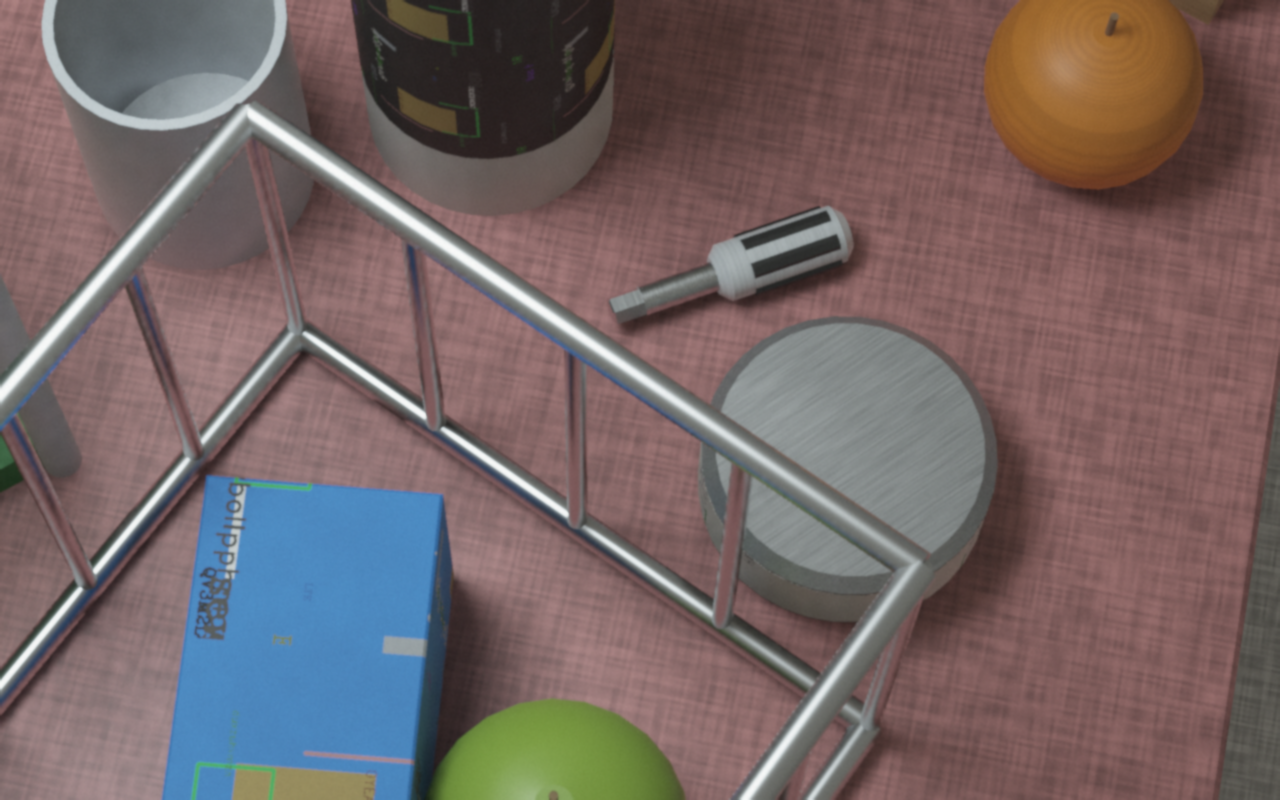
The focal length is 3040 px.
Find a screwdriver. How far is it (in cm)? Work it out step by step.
Position in the image: (749, 264)
Endpoints: (609, 311), (849, 229)
Size in pixels = √((849 − 609)² + (311 − 229)²) = 254 px
True size ≈ 7.6 cm
Distance = focal length × true size / size in pixels = 3040 × 7.6 / 254 = 91.0 cm
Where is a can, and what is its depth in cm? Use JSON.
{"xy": [862, 442], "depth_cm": 86.6}
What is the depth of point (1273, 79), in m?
0.950
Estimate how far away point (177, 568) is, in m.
0.886
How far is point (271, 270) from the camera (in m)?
0.921
